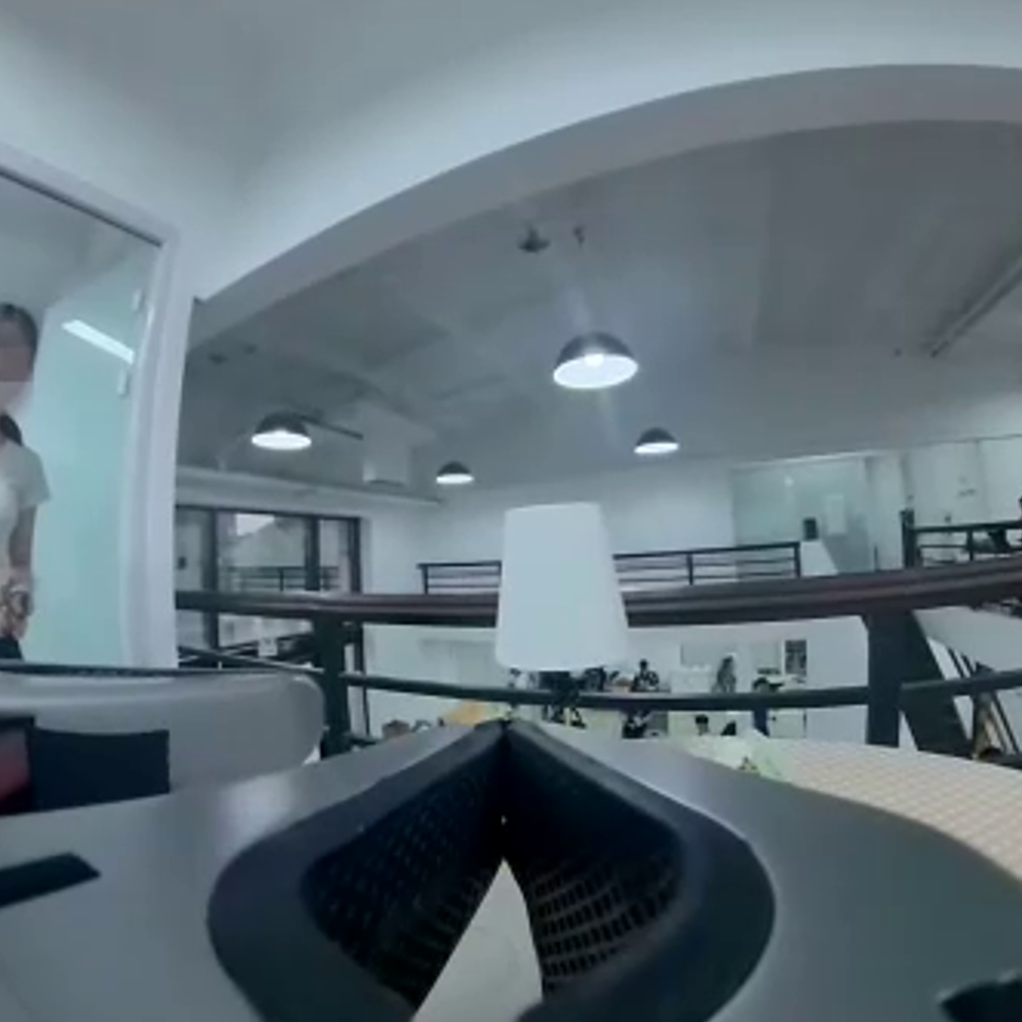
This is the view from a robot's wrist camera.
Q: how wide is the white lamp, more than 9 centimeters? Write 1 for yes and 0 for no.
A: 1
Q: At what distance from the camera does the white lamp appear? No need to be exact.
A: 47 centimeters
